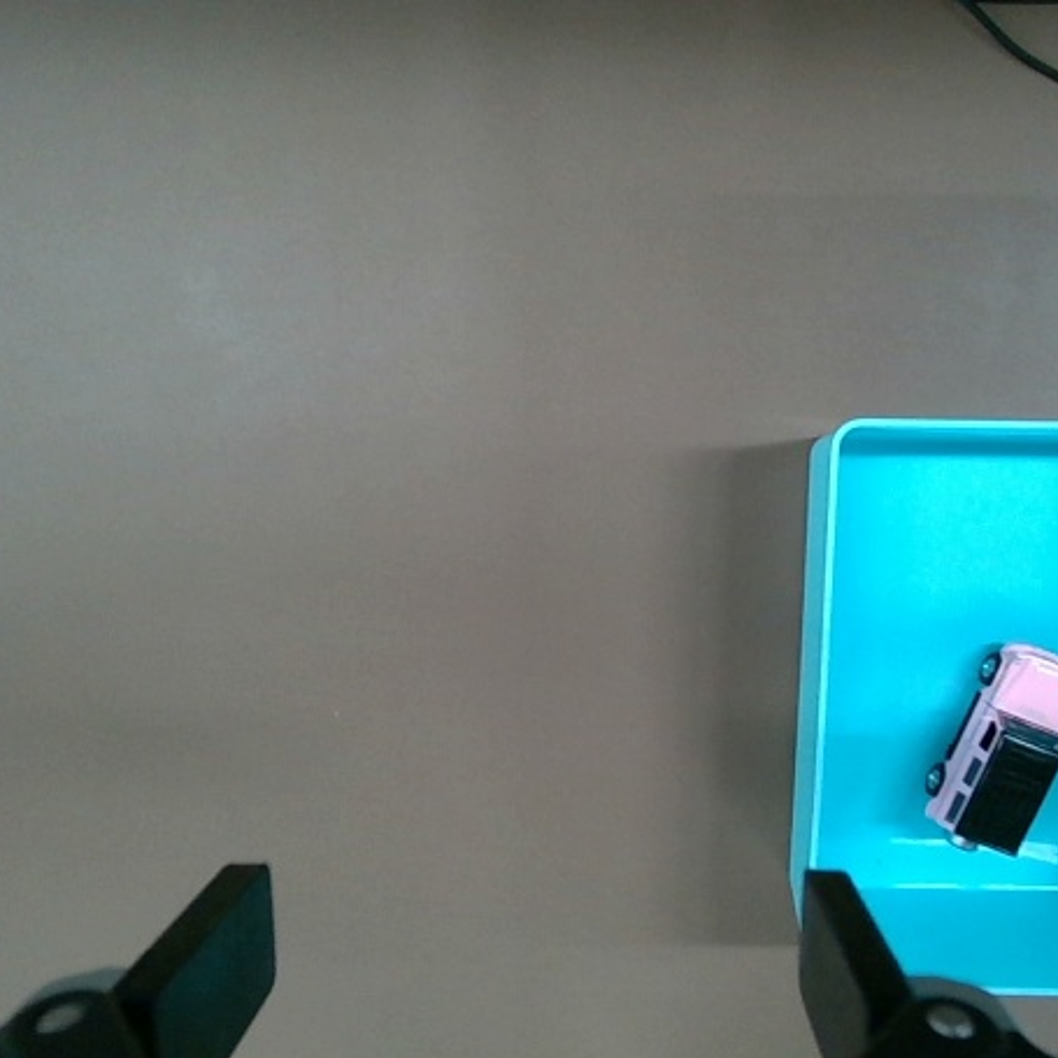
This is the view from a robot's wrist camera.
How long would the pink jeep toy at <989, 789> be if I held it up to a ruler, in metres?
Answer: 0.124 metres, roughly.
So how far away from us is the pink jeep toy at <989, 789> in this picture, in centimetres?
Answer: 50.3 centimetres from the camera.
